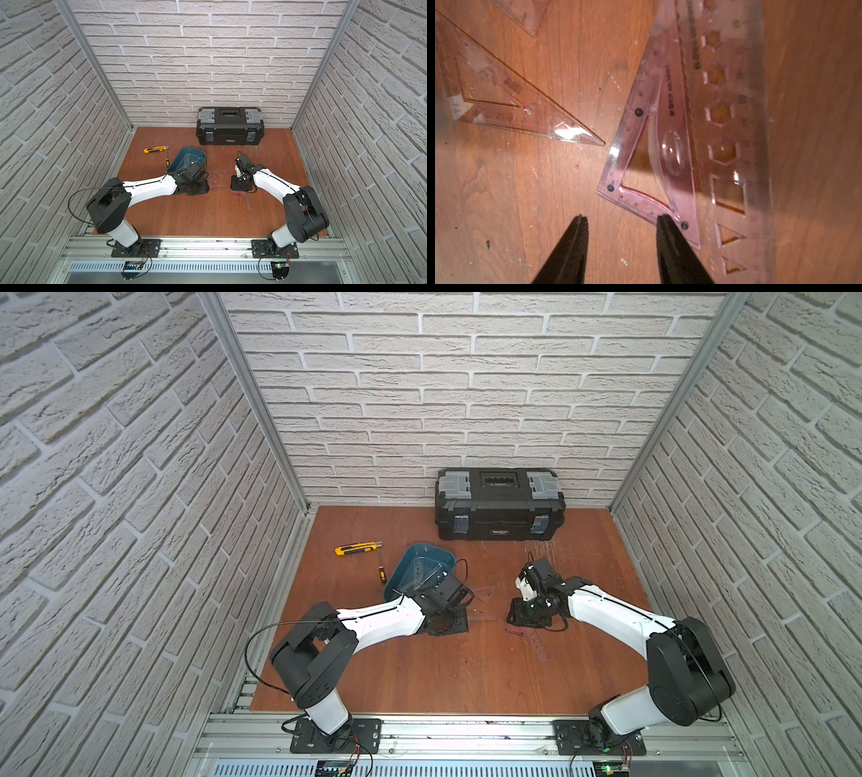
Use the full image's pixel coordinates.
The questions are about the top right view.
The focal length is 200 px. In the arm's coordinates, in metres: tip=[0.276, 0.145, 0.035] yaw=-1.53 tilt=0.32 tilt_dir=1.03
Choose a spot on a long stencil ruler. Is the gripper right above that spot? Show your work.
Long stencil ruler: pixel (746, 78)
Where the gripper would land: (638, 194)
Error right in the picture ≈ 0.047 m
Error up in the picture ≈ 0.065 m
Picture right, in the arm's axes = (cos(yaw), sin(yaw)) = (cos(-1.53), sin(-1.53)) = (0.041, -0.999)
Picture up, in the arm's axes = (-sin(yaw), cos(yaw)) = (0.999, 0.041)
Move = error right × picture right + error up × picture up = 0.047 × (0.041, -0.999) + 0.065 × (0.999, 0.041) = (0.067, -0.044) m
Goal = tip + move = (0.276, 0.145) + (0.067, -0.044) = (0.343, 0.101) m
Distance to move = √(0.067² + (-0.044)²) = 0.080 m
Lined up (within 0.02 m)? 0.080 ≥ 0.02, so no
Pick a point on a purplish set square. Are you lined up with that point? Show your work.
Purplish set square: pixel (675, 124)
Where the gripper would land: (638, 194)
Error right in the picture ≈ 0.018 m
Error up in the picture ≈ 0.042 m
Picture right, in the arm's axes = (cos(yaw), sin(yaw)) = (cos(-1.53), sin(-1.53)) = (0.041, -0.999)
Picture up, in the arm's axes = (-sin(yaw), cos(yaw)) = (0.999, 0.041)
Move = error right × picture right + error up × picture up = 0.018 × (0.041, -0.999) + 0.042 × (0.999, 0.041) = (0.043, -0.016) m
Goal = tip + move = (0.276, 0.145) + (0.043, -0.016) = (0.319, 0.129) m
Distance to move = √(0.043² + (-0.016)²) = 0.046 m
Lined up (within 0.02 m)? 0.046 ≥ 0.02, so no
